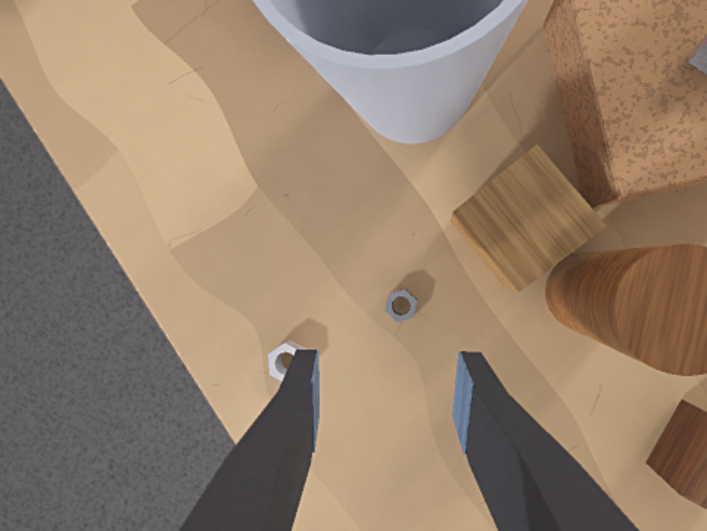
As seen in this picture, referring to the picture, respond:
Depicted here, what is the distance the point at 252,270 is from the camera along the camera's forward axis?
0.220 meters

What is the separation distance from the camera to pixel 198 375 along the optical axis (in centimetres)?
22.5

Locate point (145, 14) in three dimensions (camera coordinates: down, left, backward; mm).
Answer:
(-123, 102, -230)

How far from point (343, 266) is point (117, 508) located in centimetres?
134.4

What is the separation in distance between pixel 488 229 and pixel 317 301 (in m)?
0.087

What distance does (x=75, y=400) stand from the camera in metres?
1.248

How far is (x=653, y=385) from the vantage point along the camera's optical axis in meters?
0.189

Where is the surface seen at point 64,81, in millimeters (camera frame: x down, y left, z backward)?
(-93, 146, -238)

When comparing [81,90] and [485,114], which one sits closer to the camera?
[485,114]

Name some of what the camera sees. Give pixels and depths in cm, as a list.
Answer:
- nut (392,310): 20.1 cm
- cylinder (659,304): 11.8 cm
- cup (404,78): 11.0 cm
- box (679,108): 15.4 cm
- cube (526,220): 16.2 cm

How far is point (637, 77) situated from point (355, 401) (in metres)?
0.168

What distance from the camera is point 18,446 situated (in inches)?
50.36

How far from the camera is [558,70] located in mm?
188

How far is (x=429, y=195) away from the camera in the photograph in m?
0.205

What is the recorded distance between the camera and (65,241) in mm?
1253

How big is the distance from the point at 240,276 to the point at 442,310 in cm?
9.6
